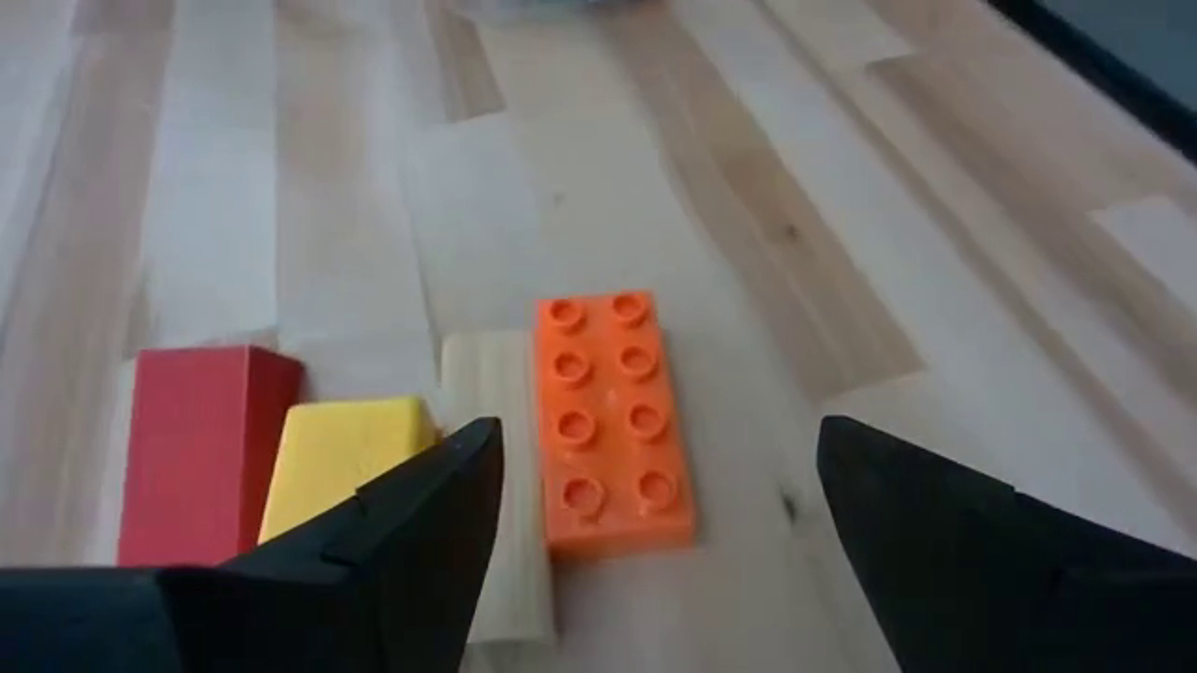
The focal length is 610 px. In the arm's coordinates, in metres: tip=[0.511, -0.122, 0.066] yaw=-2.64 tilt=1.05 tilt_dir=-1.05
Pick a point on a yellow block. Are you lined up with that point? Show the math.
Yellow block: pixel (346, 466)
Spot straight below the gripper: (656, 508)
Gap right in the picture ≈ -0.063 m
Gap up in the picture ≈ 0.005 m
Picture right, in the arm's axes = (cos(yaw), sin(yaw)) = (cos(-2.64), sin(-2.64)) = (-0.877, -0.481)
Picture up, in the arm's axes = (-sin(yaw), cos(yaw)) = (0.481, -0.877)
Move = gap right × picture right + gap up × picture up = -0.063 × (-0.877, -0.481) + 0.005 × (0.481, -0.877) = (0.058, 0.026) m
New position = tip + move = (0.511, -0.122) + (0.058, 0.026) = (0.569, -0.096) m
Distance to move = √(0.058² + 0.026²) = 0.064 m
Lined up (within 0.02 m)? 0.064 ≥ 0.02, so no
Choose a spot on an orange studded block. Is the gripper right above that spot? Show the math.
Orange studded block: pixel (608, 421)
Spot straight below the gripper: (656, 508)
Gap right in the picture ≈ -0.010 m
Gap up in the picture ≈ 0.020 m
Picture right, in the arm's axes = (cos(yaw), sin(yaw)) = (cos(-2.64), sin(-2.64)) = (-0.877, -0.481)
Picture up, in the arm's axes = (-sin(yaw), cos(yaw)) = (0.481, -0.877)
Move = gap right × picture right + gap up × picture up = -0.010 × (-0.877, -0.481) + 0.020 × (0.481, -0.877) = (0.018, -0.013) m
New position = tip + move = (0.511, -0.122) + (0.018, -0.013) = (0.529, -0.135) m
Distance to move = √(0.018² + (-0.013)²) = 0.022 m
Lined up (within 0.02 m)? 0.022 ≥ 0.02, so no
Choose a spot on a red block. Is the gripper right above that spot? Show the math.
Red block: pixel (202, 449)
Spot straight below the gripper: (656, 508)
Gap right in the picture ≈ -0.098 m
Gap up in the picture ≈ 0.012 m
Picture right, in the arm's axes = (cos(yaw), sin(yaw)) = (cos(-2.64), sin(-2.64)) = (-0.877, -0.481)
Picture up, in the arm's axes = (-sin(yaw), cos(yaw)) = (0.481, -0.877)
Move = gap right × picture right + gap up × picture up = -0.098 × (-0.877, -0.481) + 0.012 × (0.481, -0.877) = (0.092, 0.037) m
New position = tip + move = (0.511, -0.122) + (0.092, 0.037) = (0.603, -0.085) m
Distance to move = √(0.092² + 0.037²) = 0.099 m
Lined up (within 0.02 m)? 0.099 ≥ 0.02, so no
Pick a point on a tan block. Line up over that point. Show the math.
Tan block: pixel (522, 509)
Spot straight below the gripper: (656, 508)
Gap right in the picture ≈ -0.032 m
Gap up in the picture ≈ 0.008 m
Picture right, in the arm's axes = (cos(yaw), sin(yaw)) = (cos(-2.64), sin(-2.64)) = (-0.877, -0.481)
Picture up, in the arm's axes = (-sin(yaw), cos(yaw)) = (0.481, -0.877)
Move = gap right × picture right + gap up × picture up = -0.032 × (-0.877, -0.481) + 0.008 × (0.481, -0.877) = (0.032, 0.008) m
New position = tip + move = (0.511, -0.122) + (0.032, 0.008) = (0.543, -0.114) m
Distance to move = √(0.032² + 0.008²) = 0.033 m
Lined up before the move (within 0.02 m)? 0.033 ≥ 0.02, so no
